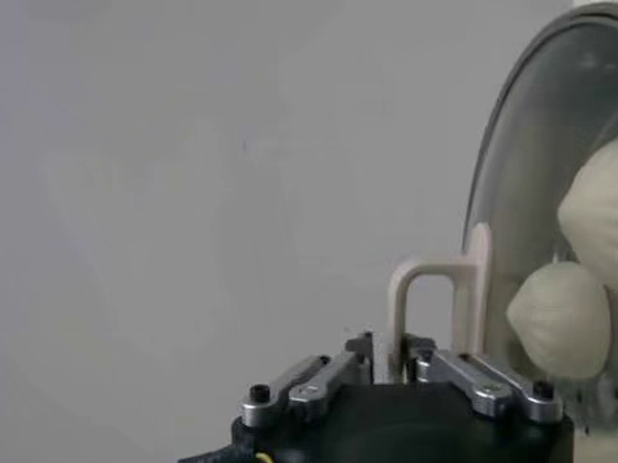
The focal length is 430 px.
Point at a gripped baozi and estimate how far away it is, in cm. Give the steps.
Location: (560, 310)
Edges: (559, 263), (559, 376)
Span in pixels = 376 - 263 = 113 px
Real span ~ 7.2 cm
Depth = focal length * real span / span in pixels = 430 * 7.2 / 113 = 27.4 cm
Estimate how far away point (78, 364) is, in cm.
56.7
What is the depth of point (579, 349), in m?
0.252
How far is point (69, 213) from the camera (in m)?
0.546
